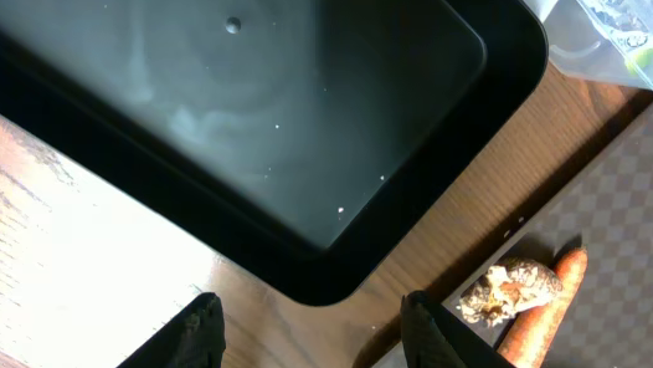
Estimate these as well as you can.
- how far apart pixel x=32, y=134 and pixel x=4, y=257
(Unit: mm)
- approximately 103 mm
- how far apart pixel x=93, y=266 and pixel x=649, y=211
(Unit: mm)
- approximately 371 mm
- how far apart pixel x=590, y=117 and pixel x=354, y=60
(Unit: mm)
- approximately 158 mm
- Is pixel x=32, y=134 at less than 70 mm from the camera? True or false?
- false
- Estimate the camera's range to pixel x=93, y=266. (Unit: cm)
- approximately 24.1 cm
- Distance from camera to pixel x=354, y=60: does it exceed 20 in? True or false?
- false
